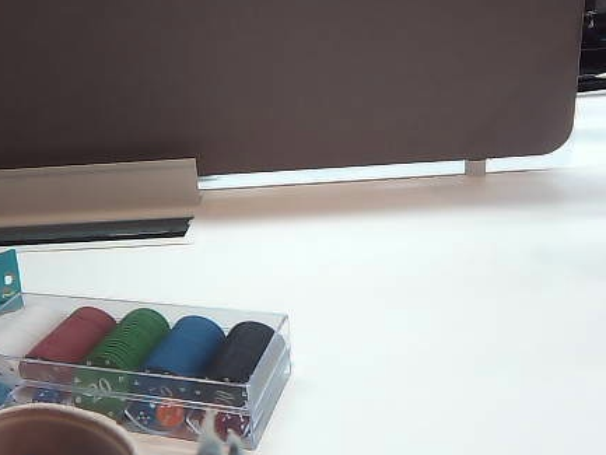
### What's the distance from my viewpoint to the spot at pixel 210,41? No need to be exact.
About 68 cm.

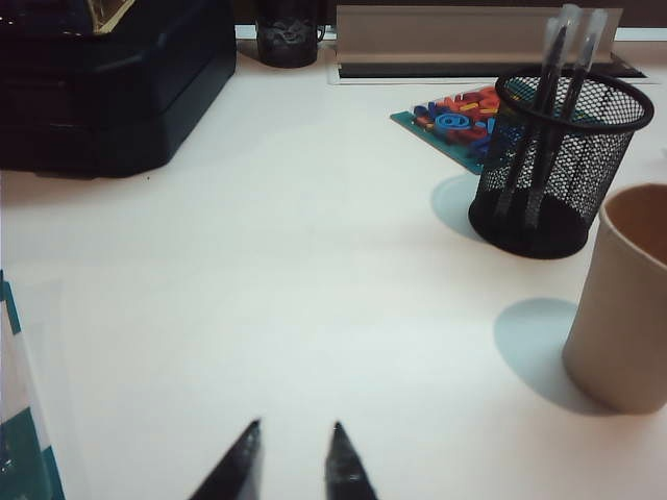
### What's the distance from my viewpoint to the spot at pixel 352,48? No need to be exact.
About 61 cm.

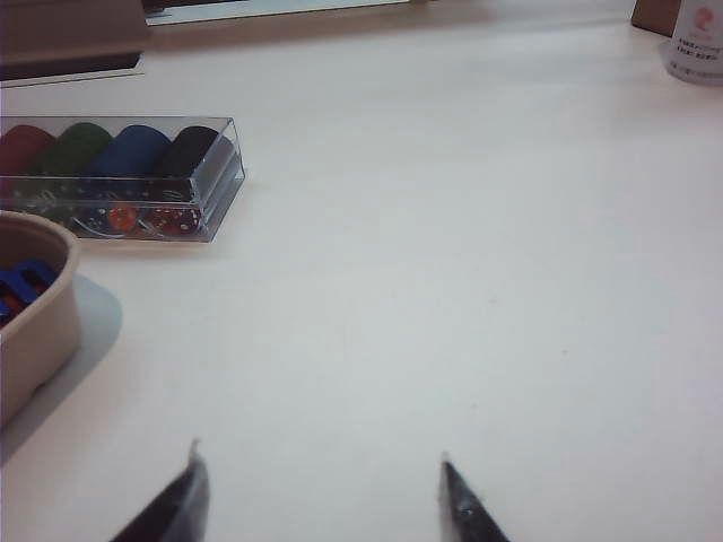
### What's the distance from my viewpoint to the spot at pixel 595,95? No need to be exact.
About 43 cm.

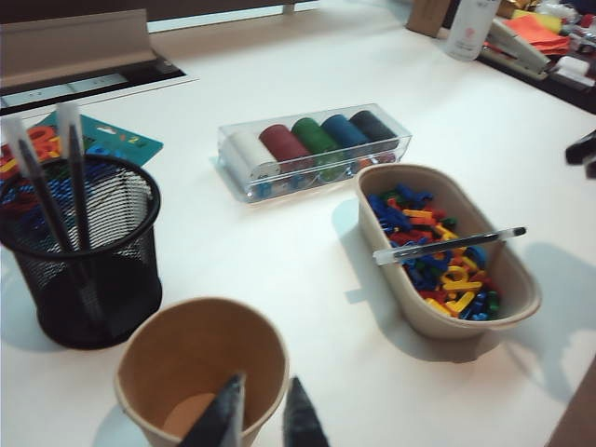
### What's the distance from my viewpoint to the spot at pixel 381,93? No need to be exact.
About 64 cm.

